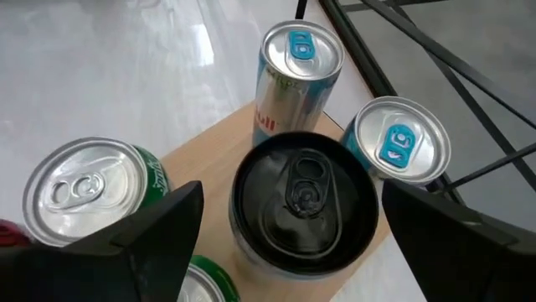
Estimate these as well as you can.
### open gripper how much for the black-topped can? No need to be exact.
0.06 m

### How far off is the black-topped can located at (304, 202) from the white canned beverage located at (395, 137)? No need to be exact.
0.08 m

